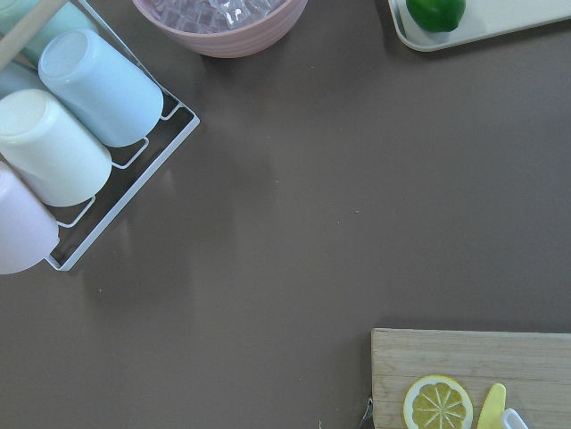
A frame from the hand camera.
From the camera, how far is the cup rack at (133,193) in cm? 46.5
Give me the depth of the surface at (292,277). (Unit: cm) 42.2
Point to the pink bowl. (224,21)
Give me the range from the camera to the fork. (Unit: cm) not in view
